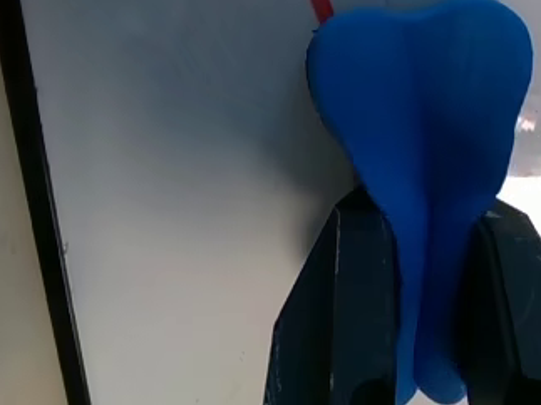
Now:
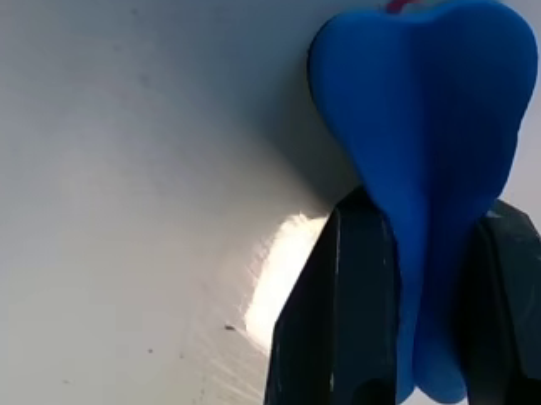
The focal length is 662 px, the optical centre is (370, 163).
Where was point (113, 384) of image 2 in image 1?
hidden
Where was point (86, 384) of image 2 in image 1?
hidden
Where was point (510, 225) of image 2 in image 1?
on the gripper
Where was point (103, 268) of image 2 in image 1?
hidden
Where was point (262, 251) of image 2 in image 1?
out of view
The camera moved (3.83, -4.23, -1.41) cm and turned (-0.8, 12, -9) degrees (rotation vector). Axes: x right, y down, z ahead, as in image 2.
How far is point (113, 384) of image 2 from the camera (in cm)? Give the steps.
Same point in image 1: hidden, so can't triangulate
Depth ≈ 15.3 cm
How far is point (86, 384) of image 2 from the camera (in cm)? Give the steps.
Same point in image 1: hidden, so can't triangulate
Depth ≈ 15.1 cm
